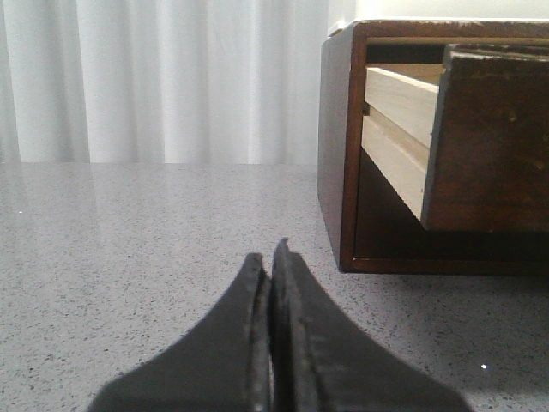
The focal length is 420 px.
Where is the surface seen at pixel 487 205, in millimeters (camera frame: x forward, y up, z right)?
(186, -8, 93)

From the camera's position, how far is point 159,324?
0.30 meters

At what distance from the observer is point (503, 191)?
0.603 feet

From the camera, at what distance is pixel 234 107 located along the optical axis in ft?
2.55

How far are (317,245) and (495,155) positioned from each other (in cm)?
27.2

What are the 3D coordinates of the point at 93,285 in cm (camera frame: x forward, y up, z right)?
(35.7, -8.3, -15.3)

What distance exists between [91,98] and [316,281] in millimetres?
779

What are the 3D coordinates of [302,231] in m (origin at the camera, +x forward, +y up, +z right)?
(0.477, -0.050, 0.031)

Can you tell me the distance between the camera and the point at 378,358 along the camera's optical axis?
0.208ft

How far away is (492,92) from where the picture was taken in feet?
0.56

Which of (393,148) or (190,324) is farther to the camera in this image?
(190,324)

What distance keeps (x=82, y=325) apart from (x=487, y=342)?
0.28m

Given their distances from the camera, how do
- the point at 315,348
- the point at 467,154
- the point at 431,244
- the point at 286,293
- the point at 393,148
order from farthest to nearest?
the point at 431,244 > the point at 393,148 > the point at 467,154 > the point at 286,293 > the point at 315,348

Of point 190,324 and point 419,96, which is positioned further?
point 190,324

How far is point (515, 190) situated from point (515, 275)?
23.2 centimetres

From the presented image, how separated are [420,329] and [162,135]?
62.0 centimetres

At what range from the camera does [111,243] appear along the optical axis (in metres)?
0.44

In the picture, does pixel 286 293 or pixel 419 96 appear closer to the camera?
pixel 286 293

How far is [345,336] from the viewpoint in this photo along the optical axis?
71 mm

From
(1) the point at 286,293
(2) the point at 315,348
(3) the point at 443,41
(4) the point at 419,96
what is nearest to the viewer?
(2) the point at 315,348

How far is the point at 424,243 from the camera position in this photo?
0.37m

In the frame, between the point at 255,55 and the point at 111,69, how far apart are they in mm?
257

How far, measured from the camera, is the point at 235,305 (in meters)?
0.08
